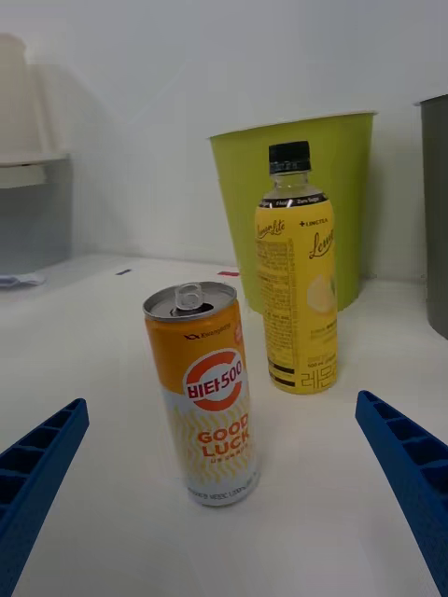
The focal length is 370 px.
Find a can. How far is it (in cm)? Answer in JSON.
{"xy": [208, 392], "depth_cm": 19.5}
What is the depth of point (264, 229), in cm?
27.9
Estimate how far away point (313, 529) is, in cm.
20.8
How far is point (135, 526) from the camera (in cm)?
22.5
